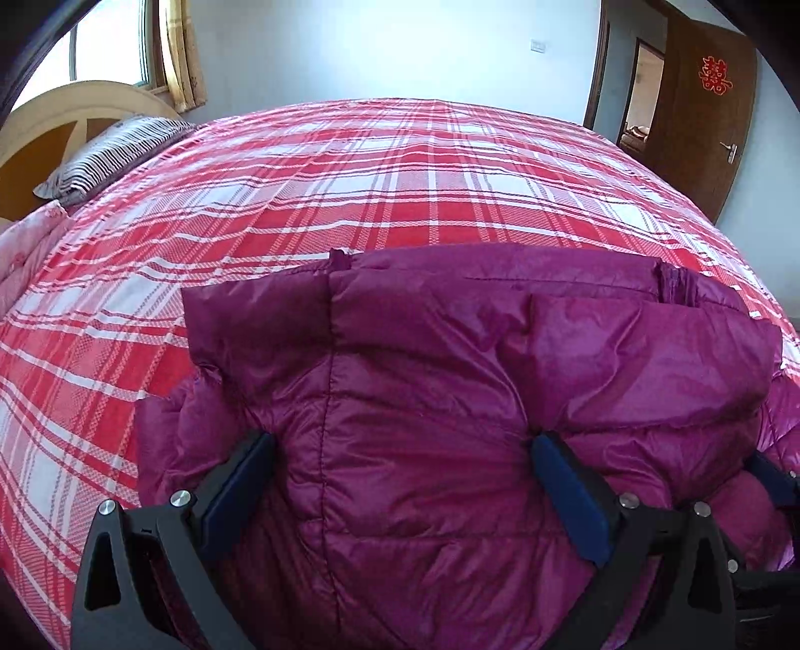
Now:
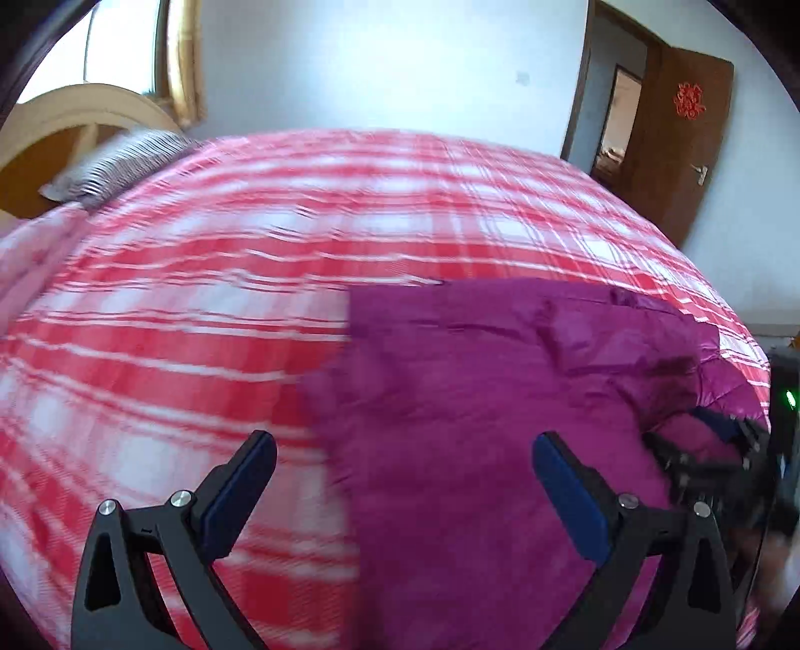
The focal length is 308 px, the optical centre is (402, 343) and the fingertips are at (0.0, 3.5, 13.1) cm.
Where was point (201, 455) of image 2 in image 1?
[72, 483]
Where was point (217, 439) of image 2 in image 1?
[84, 465]
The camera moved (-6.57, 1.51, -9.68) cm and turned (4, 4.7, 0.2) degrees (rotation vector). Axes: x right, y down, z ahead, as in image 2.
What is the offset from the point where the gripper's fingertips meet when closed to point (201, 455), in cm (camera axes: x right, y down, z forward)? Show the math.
Same point in image 1: (72, 483)
Lens distortion: too large to triangulate
Estimated depth ≈ 15.4 cm
Right of the camera ≈ -12.6 cm
Down from the camera ≈ 7.0 cm
From the fingertips = (right, down, depth) - fingertips = (-12.6, 7.0, 15.4) - (0.0, 3.5, 13.1) = (-12.6, 3.5, 2.3) cm
Would the fingertips close on that exact spot? no
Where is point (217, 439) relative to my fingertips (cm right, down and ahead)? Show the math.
Same point in image 1: (84, 465)
Lens distortion: too large to triangulate
Estimated depth ≈ 16.4 cm
Right of the camera ≈ -11.8 cm
Down from the camera ≈ 6.1 cm
From the fingertips = (right, down, depth) - fingertips = (-11.8, 6.1, 16.4) - (0.0, 3.5, 13.1) = (-11.8, 2.6, 3.3) cm
Would the fingertips close on that exact spot? no
